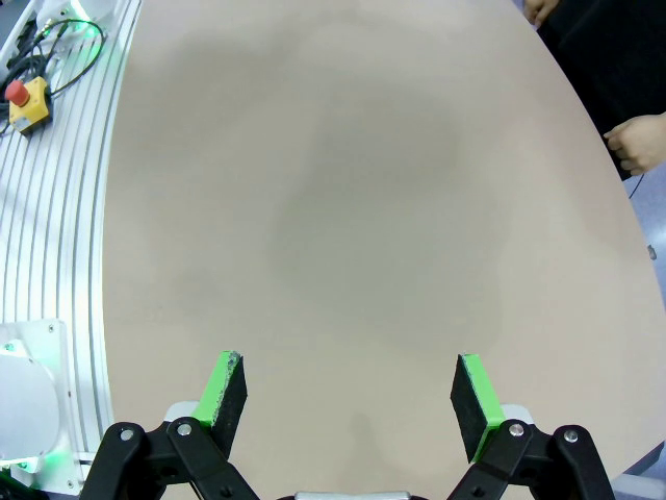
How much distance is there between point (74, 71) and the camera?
1.858 ft

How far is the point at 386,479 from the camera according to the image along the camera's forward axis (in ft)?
0.876

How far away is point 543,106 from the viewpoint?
403mm

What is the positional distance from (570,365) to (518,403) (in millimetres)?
70

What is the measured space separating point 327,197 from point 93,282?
1.155 ft

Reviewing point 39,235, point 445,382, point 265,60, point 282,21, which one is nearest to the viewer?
point 445,382

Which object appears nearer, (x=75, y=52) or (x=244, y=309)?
(x=244, y=309)

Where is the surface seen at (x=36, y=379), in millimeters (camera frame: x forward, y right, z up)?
(364, -387, -158)

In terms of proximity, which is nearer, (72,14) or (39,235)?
(39,235)

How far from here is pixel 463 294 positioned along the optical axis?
320 mm

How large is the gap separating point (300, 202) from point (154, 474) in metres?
0.277

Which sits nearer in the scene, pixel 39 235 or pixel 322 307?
pixel 322 307

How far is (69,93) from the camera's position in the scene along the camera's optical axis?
1.795 ft

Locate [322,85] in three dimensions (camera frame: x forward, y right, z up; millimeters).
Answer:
(383, -13, 187)

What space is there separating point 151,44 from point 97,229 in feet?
0.881

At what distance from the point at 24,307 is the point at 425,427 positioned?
1.823 feet

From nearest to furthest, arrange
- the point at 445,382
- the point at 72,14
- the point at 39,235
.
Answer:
the point at 445,382, the point at 39,235, the point at 72,14

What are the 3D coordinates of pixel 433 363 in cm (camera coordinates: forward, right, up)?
(29.9, 8.2, -8.7)

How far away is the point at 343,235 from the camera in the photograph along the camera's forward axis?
329mm

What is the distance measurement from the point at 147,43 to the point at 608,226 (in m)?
0.617

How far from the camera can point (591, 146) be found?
391mm

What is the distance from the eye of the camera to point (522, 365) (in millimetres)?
302

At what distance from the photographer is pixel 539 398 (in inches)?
11.54
